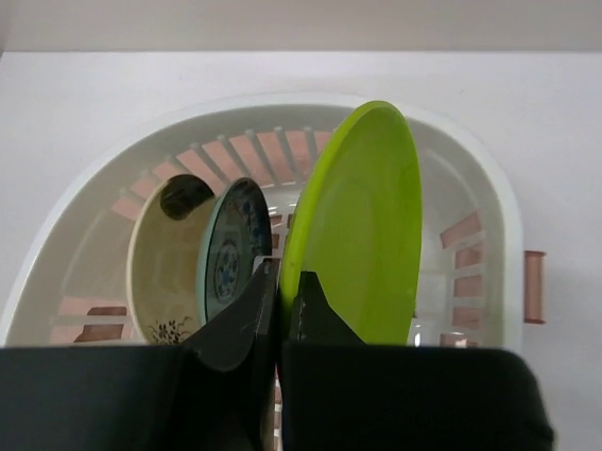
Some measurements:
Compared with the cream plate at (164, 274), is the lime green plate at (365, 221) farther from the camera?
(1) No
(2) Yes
1
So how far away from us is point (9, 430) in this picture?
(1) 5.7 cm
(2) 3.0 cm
2
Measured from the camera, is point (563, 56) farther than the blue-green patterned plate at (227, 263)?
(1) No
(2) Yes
2
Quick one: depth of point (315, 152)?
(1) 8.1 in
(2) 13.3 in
2
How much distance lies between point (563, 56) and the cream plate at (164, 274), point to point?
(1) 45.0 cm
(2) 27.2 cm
1
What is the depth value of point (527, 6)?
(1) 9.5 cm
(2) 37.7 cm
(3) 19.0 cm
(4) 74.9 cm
2
